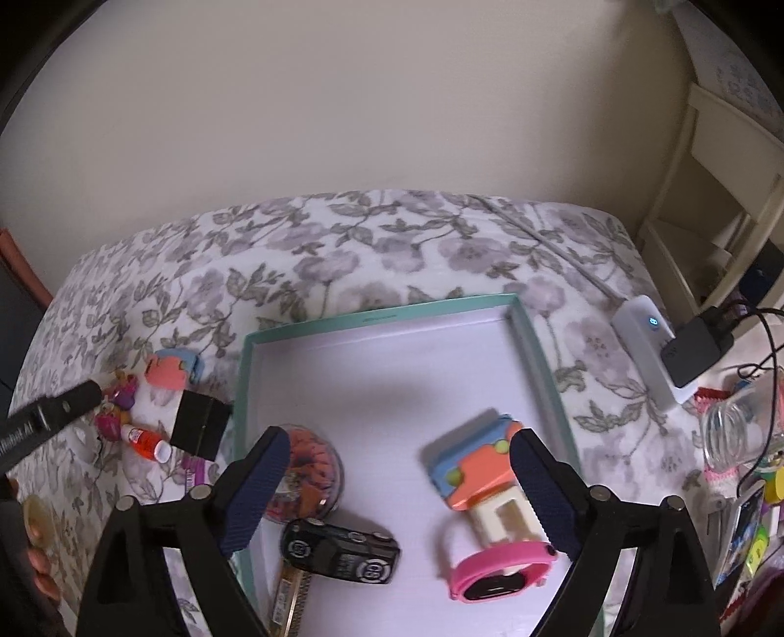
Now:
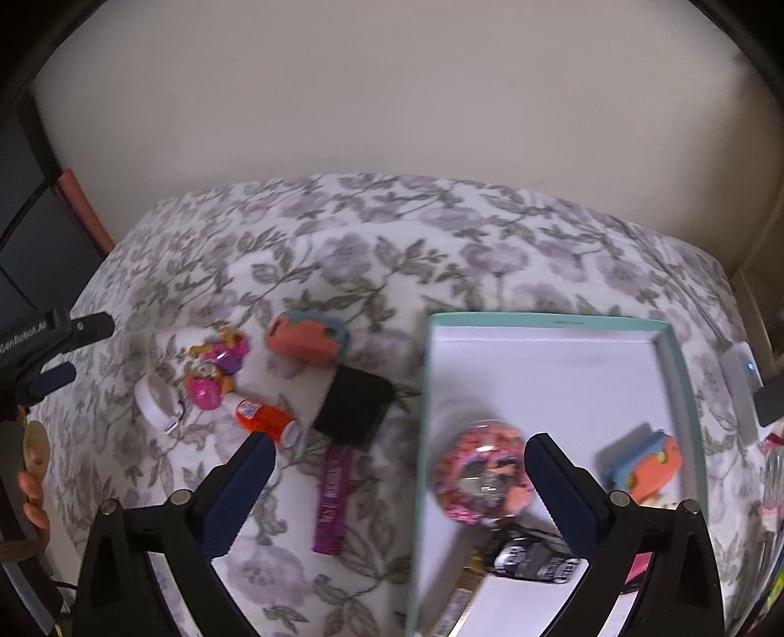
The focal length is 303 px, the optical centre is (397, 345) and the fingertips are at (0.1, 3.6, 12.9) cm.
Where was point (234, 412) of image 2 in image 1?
[128, 440]
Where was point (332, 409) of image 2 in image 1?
[179, 427]
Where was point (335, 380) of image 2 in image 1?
[181, 404]
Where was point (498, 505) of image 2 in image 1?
[298, 502]
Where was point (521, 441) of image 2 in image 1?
[318, 441]
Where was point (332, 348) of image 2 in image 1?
[184, 377]
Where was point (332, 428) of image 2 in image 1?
[183, 445]
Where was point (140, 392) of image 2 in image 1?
[70, 434]
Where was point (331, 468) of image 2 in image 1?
[187, 477]
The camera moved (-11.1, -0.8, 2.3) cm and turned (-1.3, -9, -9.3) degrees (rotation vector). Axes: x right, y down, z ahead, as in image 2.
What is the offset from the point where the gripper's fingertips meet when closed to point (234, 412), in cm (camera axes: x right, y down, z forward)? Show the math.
Match in image 1: (128, 440)
Lens distortion: too large to triangulate
Estimated depth ~ 21.5 cm
Right of the camera ~ -13.2 cm
Down from the camera ~ 5.5 cm
From the fingertips = (right, down, depth) - fingertips = (-13.2, 5.5, 21.5) - (0.1, 3.6, 12.9) = (-13.3, 1.9, 8.6) cm
Between the fingers? no
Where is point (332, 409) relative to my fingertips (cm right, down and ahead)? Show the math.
Match in image 1: (179, 427)
Lens distortion: too large to triangulate
Estimated depth ~ 19.9 cm
Right of the camera ~ -4.4 cm
Down from the camera ~ 4.3 cm
From the fingertips = (right, down, depth) - fingertips = (-4.4, 4.3, 19.9) - (0.1, 3.6, 12.9) = (-4.5, 0.7, 7.0) cm
Between the fingers? no
